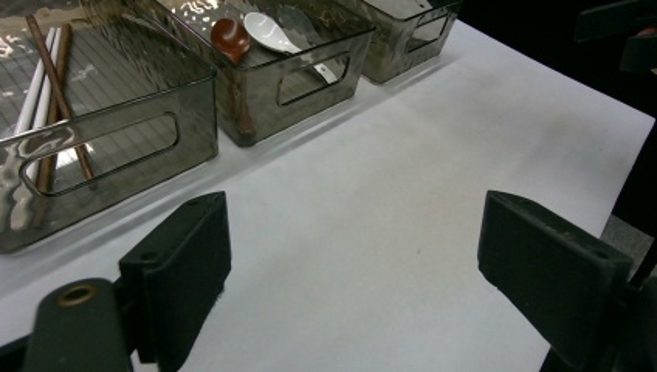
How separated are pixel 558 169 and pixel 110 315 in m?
0.408

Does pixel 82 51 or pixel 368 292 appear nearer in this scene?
pixel 368 292

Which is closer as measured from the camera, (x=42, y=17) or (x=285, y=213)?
(x=285, y=213)

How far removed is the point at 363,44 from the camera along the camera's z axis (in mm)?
308

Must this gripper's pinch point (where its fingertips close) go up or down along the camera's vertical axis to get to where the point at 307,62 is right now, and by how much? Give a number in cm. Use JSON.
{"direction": "up", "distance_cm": 10.6}

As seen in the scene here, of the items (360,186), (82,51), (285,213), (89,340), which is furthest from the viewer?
(82,51)

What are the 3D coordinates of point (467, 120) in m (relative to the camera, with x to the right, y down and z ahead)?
(0.157, -0.075, 0.378)

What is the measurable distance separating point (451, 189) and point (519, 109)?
19.7 cm

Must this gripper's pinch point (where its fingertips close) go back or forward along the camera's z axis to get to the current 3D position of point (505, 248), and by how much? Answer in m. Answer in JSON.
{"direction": "back", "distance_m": 0.030}

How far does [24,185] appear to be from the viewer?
17.4 cm

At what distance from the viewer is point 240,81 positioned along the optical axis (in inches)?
9.23

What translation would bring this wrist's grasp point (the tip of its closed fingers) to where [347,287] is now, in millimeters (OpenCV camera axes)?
(3, 60, 111)

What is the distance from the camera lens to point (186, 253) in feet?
0.242

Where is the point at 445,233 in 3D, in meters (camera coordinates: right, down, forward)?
(0.094, 0.038, 0.269)

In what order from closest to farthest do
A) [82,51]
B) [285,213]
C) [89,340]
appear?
[89,340], [285,213], [82,51]

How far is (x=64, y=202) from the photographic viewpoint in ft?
0.645

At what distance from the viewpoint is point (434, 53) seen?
44.4 cm

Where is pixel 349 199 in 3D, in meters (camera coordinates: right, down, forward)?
(0.017, 0.010, 0.273)

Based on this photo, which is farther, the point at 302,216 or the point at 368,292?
the point at 302,216

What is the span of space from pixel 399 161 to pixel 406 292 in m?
0.126

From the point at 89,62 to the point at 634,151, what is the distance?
1.994 feet

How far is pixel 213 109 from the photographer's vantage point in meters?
0.235

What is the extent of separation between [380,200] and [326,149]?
0.069m

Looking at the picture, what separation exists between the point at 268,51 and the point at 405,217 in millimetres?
249

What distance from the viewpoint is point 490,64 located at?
48.2 centimetres

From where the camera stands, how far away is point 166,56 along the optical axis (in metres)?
0.269

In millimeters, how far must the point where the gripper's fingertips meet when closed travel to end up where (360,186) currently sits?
171
